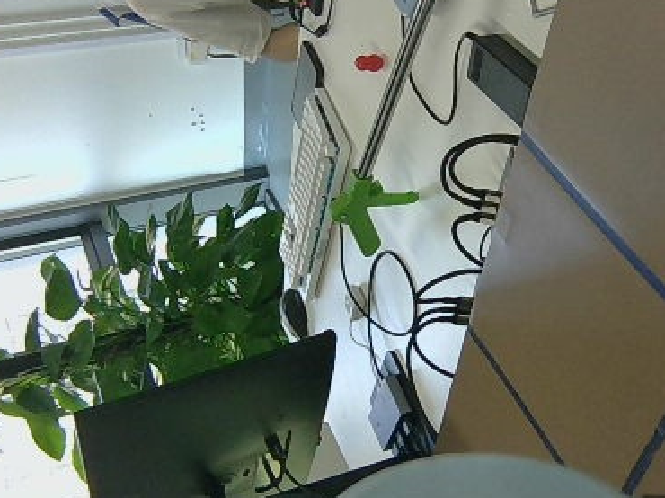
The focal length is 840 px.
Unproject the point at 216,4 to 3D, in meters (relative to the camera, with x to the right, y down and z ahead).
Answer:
(-0.215, -0.457, 1.580)

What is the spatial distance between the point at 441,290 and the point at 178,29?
87.9cm

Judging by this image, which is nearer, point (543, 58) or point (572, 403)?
point (543, 58)

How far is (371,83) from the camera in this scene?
1107mm

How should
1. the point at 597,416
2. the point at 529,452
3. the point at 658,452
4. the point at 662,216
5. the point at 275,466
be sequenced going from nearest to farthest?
1. the point at 662,216
2. the point at 658,452
3. the point at 597,416
4. the point at 529,452
5. the point at 275,466

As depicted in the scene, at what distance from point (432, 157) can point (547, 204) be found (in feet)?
1.113

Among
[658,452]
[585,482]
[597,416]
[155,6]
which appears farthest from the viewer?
[155,6]

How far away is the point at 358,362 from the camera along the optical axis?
4.567 feet

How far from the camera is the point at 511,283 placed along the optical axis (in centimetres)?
75.1

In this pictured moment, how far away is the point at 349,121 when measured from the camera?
1215 millimetres

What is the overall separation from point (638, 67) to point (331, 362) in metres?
0.651

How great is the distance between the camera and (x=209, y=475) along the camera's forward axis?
1150 millimetres

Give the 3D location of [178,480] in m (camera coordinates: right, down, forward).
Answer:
(-0.200, 0.304, 1.127)

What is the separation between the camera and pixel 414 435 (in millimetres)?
1188

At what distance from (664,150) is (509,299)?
0.263 m

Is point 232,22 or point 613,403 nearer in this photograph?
point 613,403

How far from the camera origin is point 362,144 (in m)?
1.189

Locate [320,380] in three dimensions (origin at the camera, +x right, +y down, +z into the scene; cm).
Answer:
(-1.5, 17.4, 111.7)

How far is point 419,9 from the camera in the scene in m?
0.820

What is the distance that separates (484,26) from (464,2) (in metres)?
0.042

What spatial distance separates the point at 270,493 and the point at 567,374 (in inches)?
27.03

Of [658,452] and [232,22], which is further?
[232,22]

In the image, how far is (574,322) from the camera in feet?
2.196
